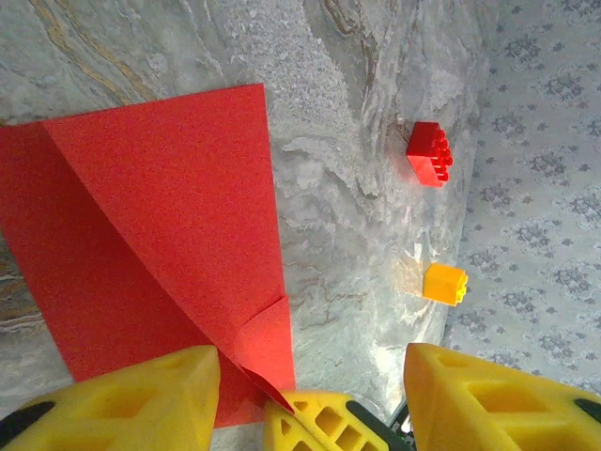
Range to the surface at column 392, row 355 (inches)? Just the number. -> 15
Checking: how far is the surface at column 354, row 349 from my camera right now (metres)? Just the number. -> 0.29
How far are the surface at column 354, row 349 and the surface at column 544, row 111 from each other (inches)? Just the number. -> 20
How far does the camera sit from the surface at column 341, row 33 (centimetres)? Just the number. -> 19
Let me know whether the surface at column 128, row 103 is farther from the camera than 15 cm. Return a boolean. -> False
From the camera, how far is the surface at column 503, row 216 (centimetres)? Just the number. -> 62
